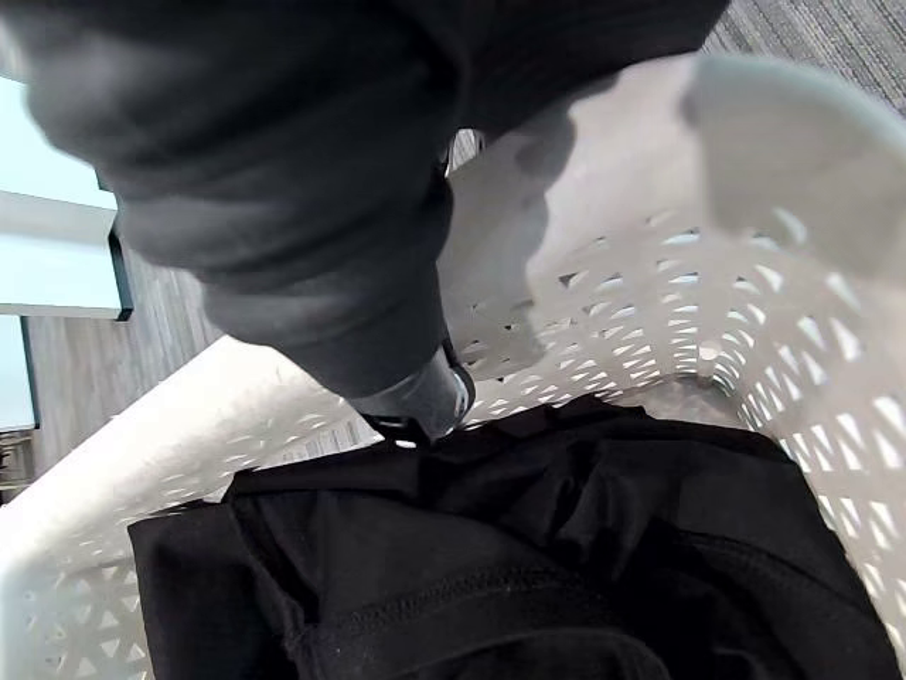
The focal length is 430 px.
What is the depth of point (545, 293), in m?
0.093
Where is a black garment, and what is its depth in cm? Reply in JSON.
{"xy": [589, 539], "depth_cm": 14.5}
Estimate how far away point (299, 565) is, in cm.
15.3
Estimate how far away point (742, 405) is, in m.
0.169
